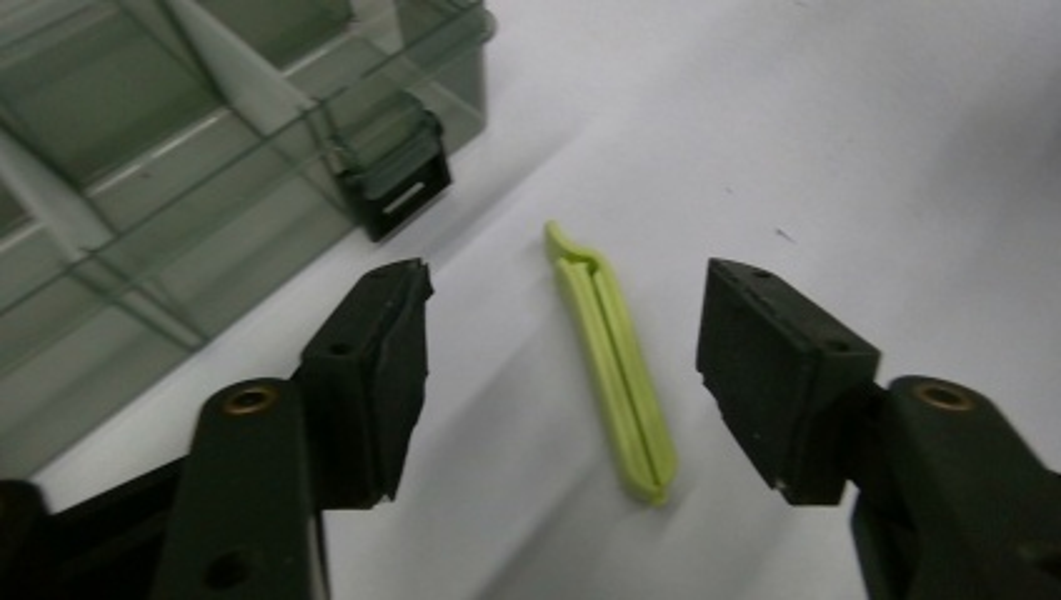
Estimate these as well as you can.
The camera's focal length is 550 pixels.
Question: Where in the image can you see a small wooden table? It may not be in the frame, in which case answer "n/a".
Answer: n/a

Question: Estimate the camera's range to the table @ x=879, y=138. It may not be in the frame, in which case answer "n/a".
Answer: Approximately 6.3 inches.

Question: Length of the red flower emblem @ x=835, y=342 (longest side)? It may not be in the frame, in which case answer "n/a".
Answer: n/a

